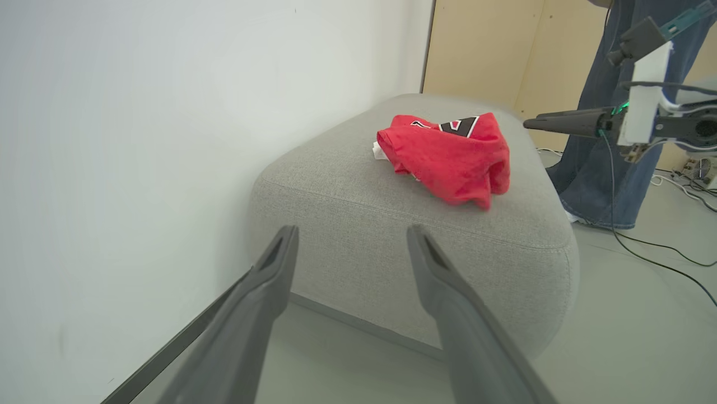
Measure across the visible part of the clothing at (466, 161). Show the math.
Actual size ~ 15.5 cm
Opposite edges: (392, 163), (508, 160)
Apparent size = sqrt((508 - 392)**2 + (163 - 160)**2) = 116 px
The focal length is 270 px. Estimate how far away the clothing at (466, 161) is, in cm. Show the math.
Distance = focal length * actual size / apparent size = 270 * 15.5 / 116 = 36.1 cm
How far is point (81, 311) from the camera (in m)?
0.337
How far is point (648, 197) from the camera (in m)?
1.167
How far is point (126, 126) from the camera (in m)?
0.336
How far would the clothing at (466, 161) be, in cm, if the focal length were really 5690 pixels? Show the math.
Distance = focal length * actual size / apparent size = 5690 * 15.5 / 116 = 760.3 cm
